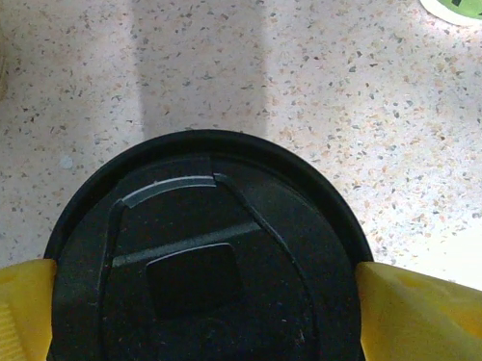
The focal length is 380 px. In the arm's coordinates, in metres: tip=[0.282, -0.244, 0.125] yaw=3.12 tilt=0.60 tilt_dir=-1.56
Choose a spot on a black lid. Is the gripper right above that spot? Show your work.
Black lid: pixel (206, 250)
Spot straight below the gripper: (204, 281)
Gap right in the image: about 0.001 m
Gap up in the image: about 0.009 m
Image right, in the arm's axes = (cos(yaw), sin(yaw)) = (cos(3.12), sin(3.12)) = (-1.000, 0.022)
Image up, in the arm's axes = (-sin(yaw), cos(yaw)) = (-0.022, -1.000)
Move = gap right * image right + gap up * image up = 0.001 * (-1.000, 0.022) + 0.009 * (-0.022, -1.000) = (-0.001, -0.009) m
Goal = tip + move = (0.282, -0.244) + (-0.001, -0.009) = (0.281, -0.253) m
Distance to move = sqrt((-0.001)^2 + (-0.009)^2) = 0.009 m
Lined up (within 0.02 m)? 0.009 < 0.02, so yes
